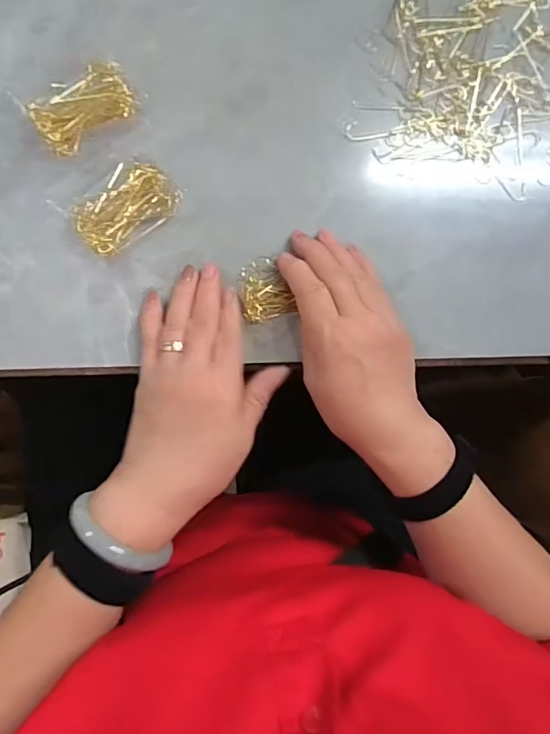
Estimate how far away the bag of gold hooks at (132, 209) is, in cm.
34.8
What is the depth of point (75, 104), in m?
0.338
